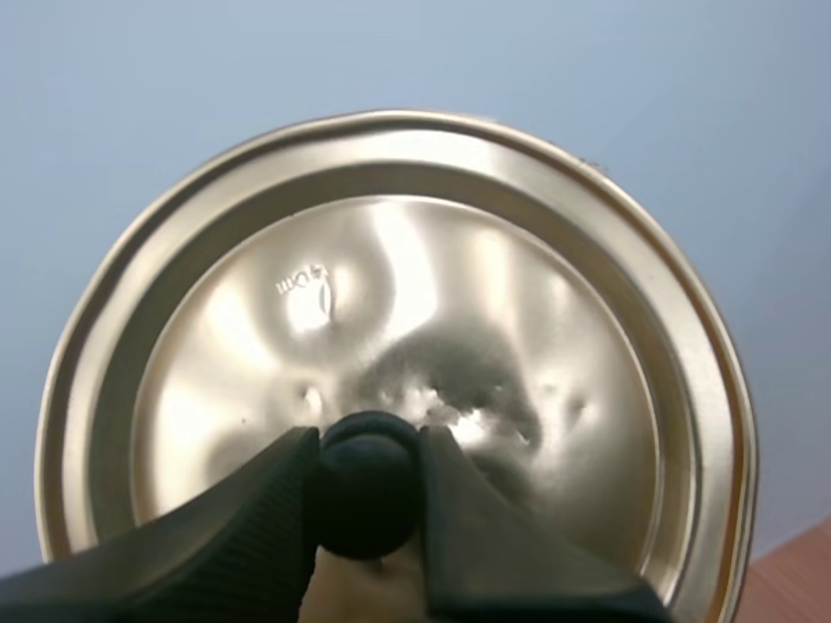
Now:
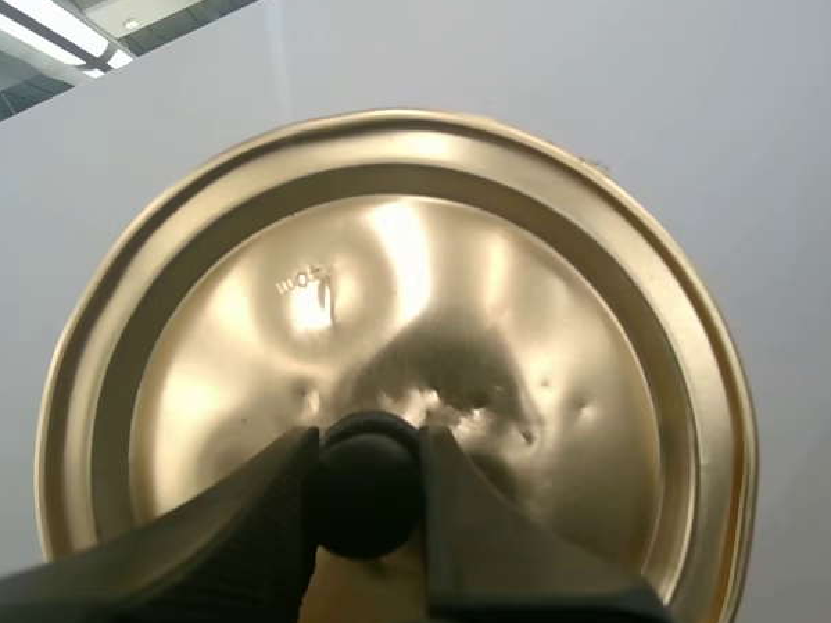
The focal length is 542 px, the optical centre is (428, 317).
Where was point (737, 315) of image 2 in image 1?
[674, 162]
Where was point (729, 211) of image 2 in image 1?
[668, 39]
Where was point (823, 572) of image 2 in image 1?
hidden
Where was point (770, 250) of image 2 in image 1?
[711, 85]
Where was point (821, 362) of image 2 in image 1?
[757, 212]
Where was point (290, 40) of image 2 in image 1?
out of view
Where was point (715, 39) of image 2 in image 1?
out of view
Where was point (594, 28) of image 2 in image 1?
out of view
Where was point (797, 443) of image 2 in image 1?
[728, 298]
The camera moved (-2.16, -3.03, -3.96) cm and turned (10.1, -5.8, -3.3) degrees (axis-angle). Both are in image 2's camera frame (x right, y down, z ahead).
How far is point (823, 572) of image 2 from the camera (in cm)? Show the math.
Same point in image 1: hidden, so can't triangulate
Depth: about 47.2 cm
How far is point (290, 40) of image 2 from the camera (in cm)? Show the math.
Same point in image 1: out of view, so can't triangulate
Depth: about 44.1 cm
